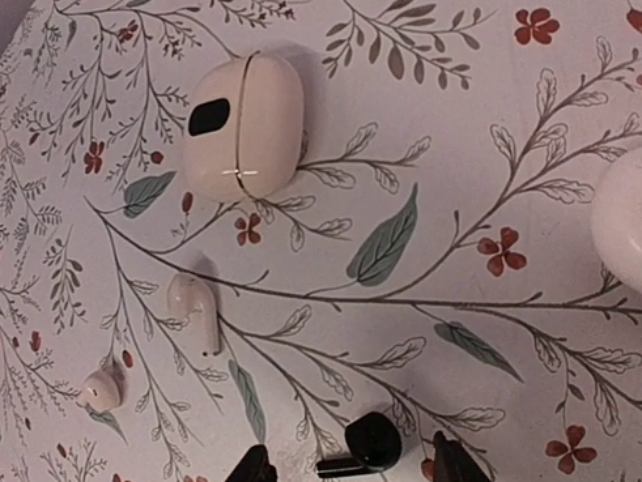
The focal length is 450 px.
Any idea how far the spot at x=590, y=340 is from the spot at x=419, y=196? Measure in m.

0.068 m

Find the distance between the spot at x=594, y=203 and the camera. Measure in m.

0.104 m

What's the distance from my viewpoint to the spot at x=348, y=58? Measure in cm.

15.5 cm

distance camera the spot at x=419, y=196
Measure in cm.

13.6 cm

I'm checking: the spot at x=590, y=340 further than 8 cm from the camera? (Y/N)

Y

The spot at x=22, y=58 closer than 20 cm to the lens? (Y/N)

N

